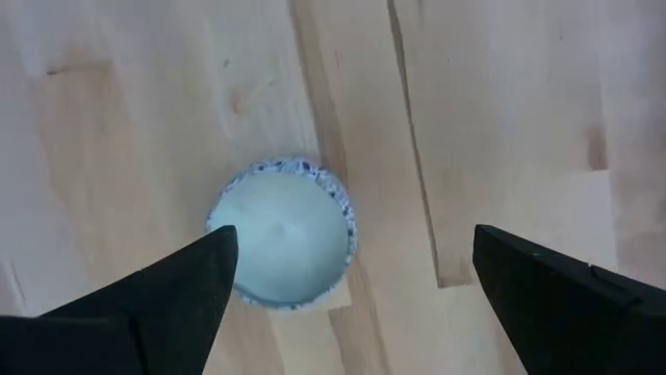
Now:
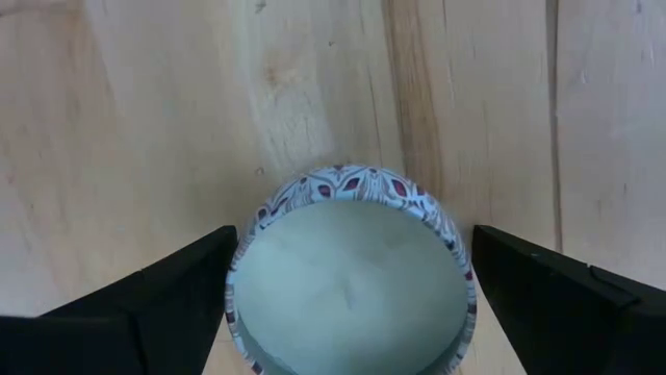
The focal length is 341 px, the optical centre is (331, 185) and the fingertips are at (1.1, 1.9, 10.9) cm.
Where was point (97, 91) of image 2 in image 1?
[122, 119]
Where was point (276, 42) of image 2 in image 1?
[236, 85]
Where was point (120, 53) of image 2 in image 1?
[137, 95]
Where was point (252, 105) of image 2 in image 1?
[223, 124]
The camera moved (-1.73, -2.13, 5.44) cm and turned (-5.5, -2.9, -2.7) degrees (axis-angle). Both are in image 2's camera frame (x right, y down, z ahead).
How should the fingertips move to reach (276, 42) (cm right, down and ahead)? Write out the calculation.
Match in image 1: (236, 85)
Lens distortion: small
With the camera's turn undone = (236, 85) rotated by (5.5, 2.9, 2.7) degrees = (257, 46)
Shift in x = 257 - 276 = -19 px
Pixels from centre = 257 - 331 = -74 px
Depth = (focal length * move right - pixels from centre * move ahead) / shift = (341 * (-1.73) - (-74) * 5.44) / (-19) = (-589.93 - (-402.56)) / (-19) = -187.37 / (-19) = 9.9 cm
Right of the camera = (x - centre x) * depth / focal length = (276 - 331) * 9.9 / 341 = -1.6 cm
Down from the camera = (y - centre y) * depth / focal length = (42 - 185) * 9.9 / 341 = -4.2 cm
From the fingertips = (right, down, depth) - fingertips = (-1.6, -4.2, 9.9) - (1.1, 1.9, 10.9) = (-2.7, -6.1, -1.0) cm
Between the fingers? no
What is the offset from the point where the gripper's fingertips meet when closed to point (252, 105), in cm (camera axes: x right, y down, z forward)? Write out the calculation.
Match in image 1: (223, 124)
Lens distortion: small
With the camera's turn undone = (223, 124) rotated by (5.5, 2.9, 2.7) degrees = (243, 86)
Shift in y = 86 - 105 = -19 px
Pixels from centre = 86 - 185 = -99 px
Depth = (focal length * move down - pixels from centre * move ahead) / shift = (341 * (-2.13) - (-99) * 5.44) / (-19) = (-726.33 - (-538.56)) / (-19) = -187.77 / (-19) = 9.9 cm
Right of the camera = (x - centre x) * depth / focal length = (252 - 331) * 9.9 / 341 = -2.3 cm
Down from the camera = (y - centre y) * depth / focal length = (105 - 185) * 9.9 / 341 = -2.3 cm
From the fingertips = (right, down, depth) - fingertips = (-2.3, -2.3, 9.9) - (1.1, 1.9, 10.9) = (-3.4, -4.2, -1.0) cm
Between the fingers? no
